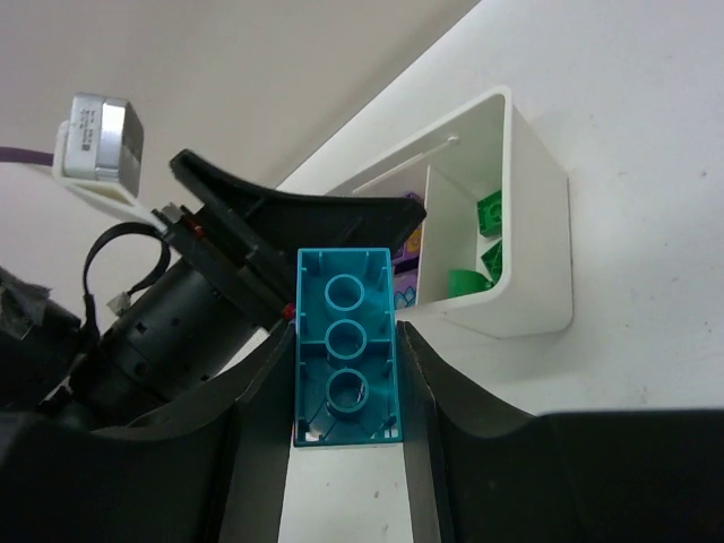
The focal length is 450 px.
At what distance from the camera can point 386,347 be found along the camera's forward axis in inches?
5.59

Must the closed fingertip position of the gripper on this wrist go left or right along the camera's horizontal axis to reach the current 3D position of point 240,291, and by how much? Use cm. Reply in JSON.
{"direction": "left", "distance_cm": 5.1}

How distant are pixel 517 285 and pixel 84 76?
689 millimetres

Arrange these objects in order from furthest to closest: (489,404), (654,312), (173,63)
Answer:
(173,63), (654,312), (489,404)

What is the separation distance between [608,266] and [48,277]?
87.3 centimetres

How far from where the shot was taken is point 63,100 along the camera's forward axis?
0.67m

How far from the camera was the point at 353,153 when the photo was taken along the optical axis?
605 millimetres

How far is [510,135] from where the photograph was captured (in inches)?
10.01

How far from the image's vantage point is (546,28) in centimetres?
39.6

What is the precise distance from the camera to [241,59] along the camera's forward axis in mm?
588

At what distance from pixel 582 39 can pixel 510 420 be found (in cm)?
39.4

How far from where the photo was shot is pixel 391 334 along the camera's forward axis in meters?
0.14

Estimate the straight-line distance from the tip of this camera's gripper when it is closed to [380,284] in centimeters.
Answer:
2.0

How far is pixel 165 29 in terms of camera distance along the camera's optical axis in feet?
1.82

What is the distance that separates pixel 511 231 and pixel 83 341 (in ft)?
0.71

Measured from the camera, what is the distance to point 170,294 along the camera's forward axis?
0.21 m

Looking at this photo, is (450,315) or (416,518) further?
(450,315)

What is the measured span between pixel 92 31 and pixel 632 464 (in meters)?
0.73

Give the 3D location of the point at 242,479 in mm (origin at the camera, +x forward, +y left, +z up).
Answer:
(76, 21, -35)

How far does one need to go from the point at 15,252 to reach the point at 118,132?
2.423 feet

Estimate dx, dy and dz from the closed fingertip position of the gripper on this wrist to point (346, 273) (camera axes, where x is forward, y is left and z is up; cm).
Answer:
(0.9, 0.1, 2.0)

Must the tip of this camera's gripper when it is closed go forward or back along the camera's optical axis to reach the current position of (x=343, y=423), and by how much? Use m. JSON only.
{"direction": "back", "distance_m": 0.018}

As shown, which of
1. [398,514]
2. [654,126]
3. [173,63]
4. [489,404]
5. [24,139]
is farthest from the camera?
[24,139]

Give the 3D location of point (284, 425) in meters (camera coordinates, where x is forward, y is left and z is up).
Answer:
(0.114, 0.020, -0.039)

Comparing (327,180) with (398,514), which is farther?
(327,180)

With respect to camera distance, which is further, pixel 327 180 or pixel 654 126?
pixel 327 180

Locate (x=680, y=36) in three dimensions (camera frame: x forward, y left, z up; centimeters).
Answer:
(29.5, -21.1, 15.9)
